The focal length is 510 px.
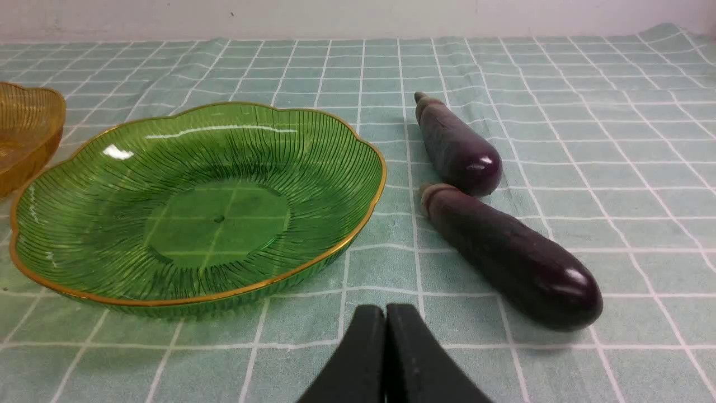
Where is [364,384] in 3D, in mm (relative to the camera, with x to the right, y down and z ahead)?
(-1, 28, 81)

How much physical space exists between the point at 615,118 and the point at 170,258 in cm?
43.5

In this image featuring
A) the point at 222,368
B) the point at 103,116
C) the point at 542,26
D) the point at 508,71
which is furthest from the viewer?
the point at 542,26

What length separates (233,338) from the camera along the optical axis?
29.5 cm

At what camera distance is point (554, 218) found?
38.2 centimetres

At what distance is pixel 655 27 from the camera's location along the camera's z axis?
73.1 cm

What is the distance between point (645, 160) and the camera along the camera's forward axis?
17.57 inches

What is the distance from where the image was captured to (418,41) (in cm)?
73.2

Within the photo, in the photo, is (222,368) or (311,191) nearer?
(222,368)

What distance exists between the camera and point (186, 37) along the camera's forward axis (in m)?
0.77

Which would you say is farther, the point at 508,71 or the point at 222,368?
the point at 508,71

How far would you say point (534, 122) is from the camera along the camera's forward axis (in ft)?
1.69

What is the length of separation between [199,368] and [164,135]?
0.798 ft

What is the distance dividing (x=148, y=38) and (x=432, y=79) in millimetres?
454

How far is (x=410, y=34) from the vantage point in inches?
29.58

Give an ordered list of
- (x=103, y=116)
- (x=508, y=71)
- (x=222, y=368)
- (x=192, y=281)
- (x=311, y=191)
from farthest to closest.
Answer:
(x=508, y=71) > (x=103, y=116) > (x=311, y=191) > (x=192, y=281) > (x=222, y=368)

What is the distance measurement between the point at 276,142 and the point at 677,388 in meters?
0.35

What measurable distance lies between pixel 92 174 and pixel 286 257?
0.18 meters

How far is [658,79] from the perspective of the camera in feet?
1.94

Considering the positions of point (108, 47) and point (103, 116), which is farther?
point (108, 47)

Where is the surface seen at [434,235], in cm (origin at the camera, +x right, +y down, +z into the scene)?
(4.8, 1.8, 36.7)

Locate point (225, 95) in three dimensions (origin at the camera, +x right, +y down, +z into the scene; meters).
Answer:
(-0.169, -0.135, 0.596)

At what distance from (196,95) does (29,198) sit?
28.9cm
